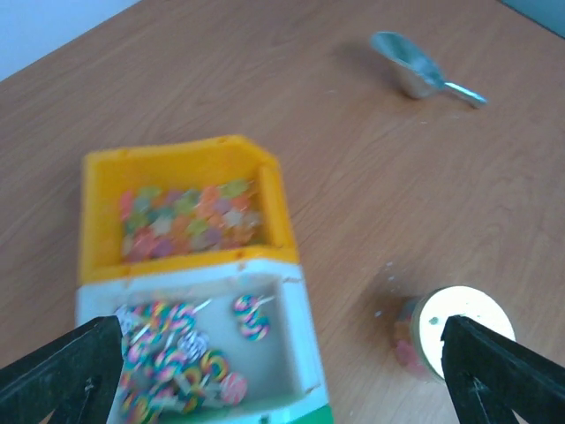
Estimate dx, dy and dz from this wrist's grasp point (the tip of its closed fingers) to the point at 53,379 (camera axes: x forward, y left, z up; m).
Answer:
(-0.027, 0.045, 0.002)

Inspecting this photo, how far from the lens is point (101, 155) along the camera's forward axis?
1.008 ft

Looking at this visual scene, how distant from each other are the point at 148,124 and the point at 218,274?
0.774 ft

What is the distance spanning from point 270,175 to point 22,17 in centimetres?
34.5

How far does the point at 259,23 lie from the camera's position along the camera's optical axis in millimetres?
500

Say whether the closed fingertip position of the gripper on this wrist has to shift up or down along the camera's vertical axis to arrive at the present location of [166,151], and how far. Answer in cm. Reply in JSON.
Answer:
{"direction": "up", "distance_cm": 9.2}

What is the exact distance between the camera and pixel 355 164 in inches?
16.51

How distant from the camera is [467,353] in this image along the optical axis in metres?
0.081

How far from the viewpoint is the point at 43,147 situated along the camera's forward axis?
0.390 m

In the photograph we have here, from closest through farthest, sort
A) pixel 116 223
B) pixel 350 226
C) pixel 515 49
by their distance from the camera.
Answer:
1. pixel 116 223
2. pixel 350 226
3. pixel 515 49

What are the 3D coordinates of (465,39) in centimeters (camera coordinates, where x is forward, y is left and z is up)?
(52.8, -28.8, 26.9)

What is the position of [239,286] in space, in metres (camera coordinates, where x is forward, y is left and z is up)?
(0.316, 0.036, -0.066)

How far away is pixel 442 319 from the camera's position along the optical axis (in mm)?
289

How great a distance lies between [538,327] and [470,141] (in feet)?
0.765

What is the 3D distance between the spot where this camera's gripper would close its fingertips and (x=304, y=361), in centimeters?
21.2

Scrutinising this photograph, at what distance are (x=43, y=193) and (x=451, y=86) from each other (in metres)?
0.516

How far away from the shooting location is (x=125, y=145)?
0.401m

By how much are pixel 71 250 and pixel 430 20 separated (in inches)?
23.38

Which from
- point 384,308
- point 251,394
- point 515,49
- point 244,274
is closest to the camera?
point 244,274

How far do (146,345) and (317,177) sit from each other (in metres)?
0.251

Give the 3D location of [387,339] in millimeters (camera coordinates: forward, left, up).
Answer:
(342, -108, -125)

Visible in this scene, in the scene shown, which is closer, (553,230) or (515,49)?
(553,230)

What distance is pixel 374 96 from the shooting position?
465 millimetres

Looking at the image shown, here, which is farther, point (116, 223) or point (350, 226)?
point (350, 226)

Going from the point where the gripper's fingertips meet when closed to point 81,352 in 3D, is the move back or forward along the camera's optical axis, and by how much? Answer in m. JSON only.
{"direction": "back", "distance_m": 0.019}

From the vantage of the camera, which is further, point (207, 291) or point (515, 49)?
point (515, 49)

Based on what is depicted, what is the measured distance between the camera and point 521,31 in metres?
0.546
